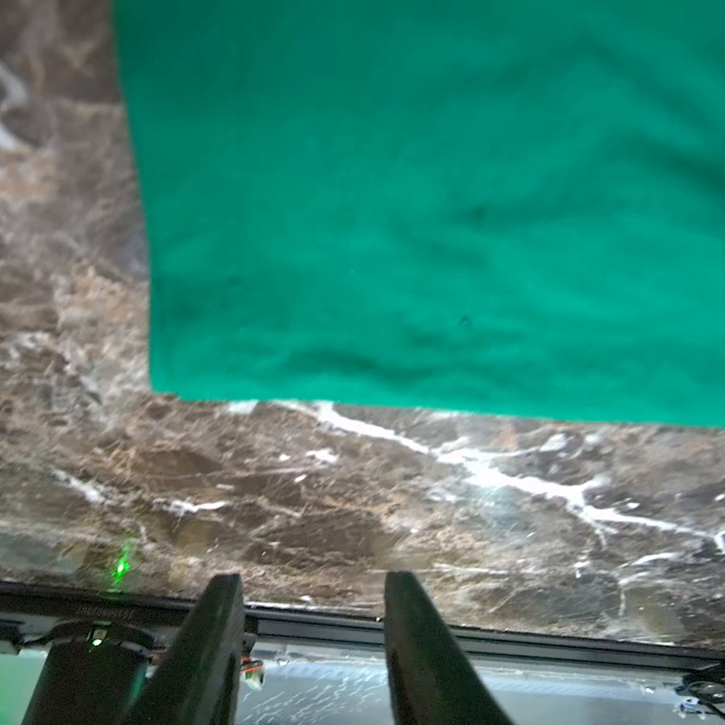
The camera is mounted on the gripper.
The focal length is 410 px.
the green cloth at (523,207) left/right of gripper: Right
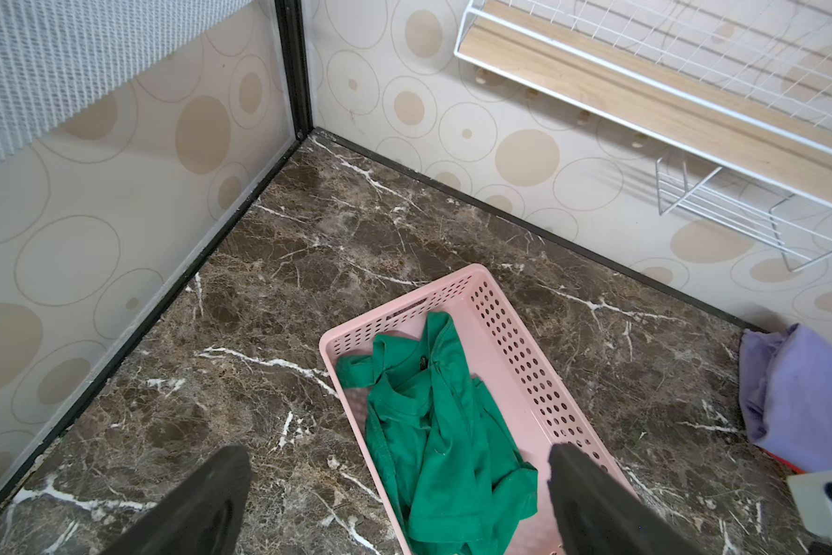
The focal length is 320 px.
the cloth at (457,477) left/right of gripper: Right
